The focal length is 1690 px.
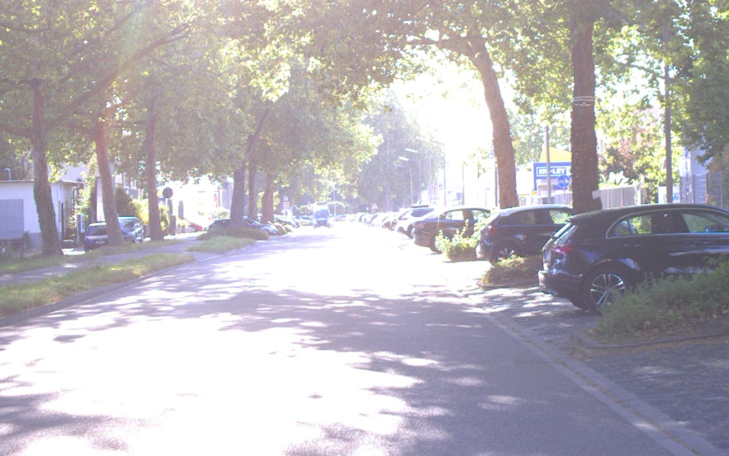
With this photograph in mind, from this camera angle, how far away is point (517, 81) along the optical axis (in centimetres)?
4778

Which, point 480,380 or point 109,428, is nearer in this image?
point 109,428

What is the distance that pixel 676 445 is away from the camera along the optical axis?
34.4 feet

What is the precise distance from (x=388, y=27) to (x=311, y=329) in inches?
619

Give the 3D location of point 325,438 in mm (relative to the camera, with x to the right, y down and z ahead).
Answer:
(-252, 1335, 10808)

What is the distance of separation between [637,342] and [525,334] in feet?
9.07

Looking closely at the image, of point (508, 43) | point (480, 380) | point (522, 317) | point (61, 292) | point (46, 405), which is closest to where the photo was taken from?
point (46, 405)

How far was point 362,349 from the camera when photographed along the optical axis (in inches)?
693

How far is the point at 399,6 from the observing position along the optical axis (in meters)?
35.5

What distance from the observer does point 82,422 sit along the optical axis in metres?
11.7

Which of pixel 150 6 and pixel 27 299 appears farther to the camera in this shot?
pixel 150 6

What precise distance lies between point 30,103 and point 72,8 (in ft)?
52.2

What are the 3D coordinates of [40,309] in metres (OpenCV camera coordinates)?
(-5.24, 1.31, 27.26)

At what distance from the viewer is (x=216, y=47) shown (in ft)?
203

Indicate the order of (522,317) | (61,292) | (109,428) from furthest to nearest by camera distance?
(61,292), (522,317), (109,428)

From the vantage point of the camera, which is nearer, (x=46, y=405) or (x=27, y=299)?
(x=46, y=405)

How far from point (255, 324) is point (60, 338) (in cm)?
246

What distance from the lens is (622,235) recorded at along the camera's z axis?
22.6 metres

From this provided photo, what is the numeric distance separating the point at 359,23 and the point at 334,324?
14.1 m

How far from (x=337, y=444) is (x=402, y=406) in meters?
2.02

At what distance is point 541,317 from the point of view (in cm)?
2203

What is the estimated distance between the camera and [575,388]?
45.5 feet

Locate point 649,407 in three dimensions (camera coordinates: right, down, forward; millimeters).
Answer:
(2133, 1331, 12589)
